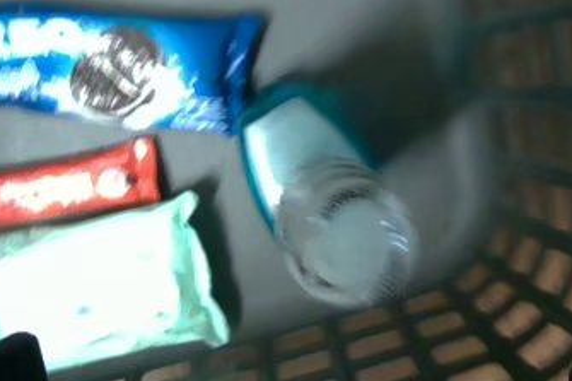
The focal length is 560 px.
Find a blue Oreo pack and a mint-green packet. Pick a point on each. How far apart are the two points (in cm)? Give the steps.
Blue Oreo pack: pixel (142, 72), depth ~ 26.5 cm
Mint-green packet: pixel (93, 282), depth ~ 27.6 cm
Gap across the image ~ 10.7 cm
Depth gap = 27.6 - 26.5 = 1.1 cm
Total distance = sqrt(gap across the image**2 + depth gap**2) = sqrt(10.7**2 + 1.1**2) = 10.8 cm
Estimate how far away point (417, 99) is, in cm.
29.7
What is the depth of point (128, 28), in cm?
26.1
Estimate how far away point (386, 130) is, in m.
0.299
